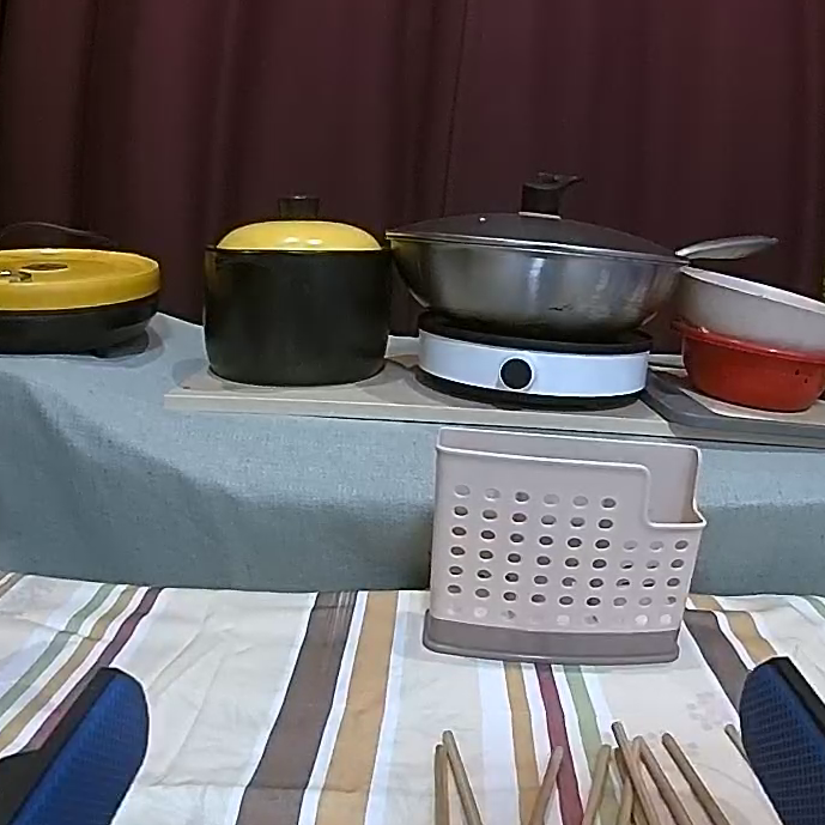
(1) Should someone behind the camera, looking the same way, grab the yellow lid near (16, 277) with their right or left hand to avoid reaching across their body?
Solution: left
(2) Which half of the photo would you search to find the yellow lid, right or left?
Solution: left
